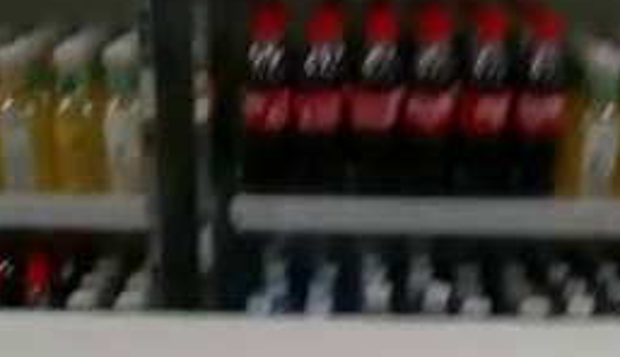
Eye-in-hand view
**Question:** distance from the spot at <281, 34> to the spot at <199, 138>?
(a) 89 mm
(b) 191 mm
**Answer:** b

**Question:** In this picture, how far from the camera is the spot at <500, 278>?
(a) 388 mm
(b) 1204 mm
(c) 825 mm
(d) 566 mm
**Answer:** b

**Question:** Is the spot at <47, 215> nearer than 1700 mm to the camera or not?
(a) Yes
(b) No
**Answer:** a

